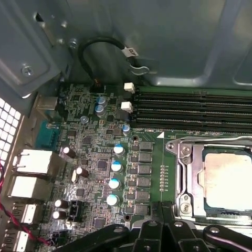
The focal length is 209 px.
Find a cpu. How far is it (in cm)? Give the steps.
Pixel: (231, 181)
Edges: (231, 210), (233, 153)
Span in the image = √((233 − 231)² + (210 − 153)²) = 57 px
True span ≈ 4.5 cm
Depth = focal length × true span / span in the image = 209 × 4.5 / 57 = 16.5 cm
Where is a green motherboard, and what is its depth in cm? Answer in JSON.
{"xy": [97, 152], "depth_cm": 18.5}
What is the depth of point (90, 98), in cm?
20.7
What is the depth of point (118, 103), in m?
0.204
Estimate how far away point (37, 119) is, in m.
0.175
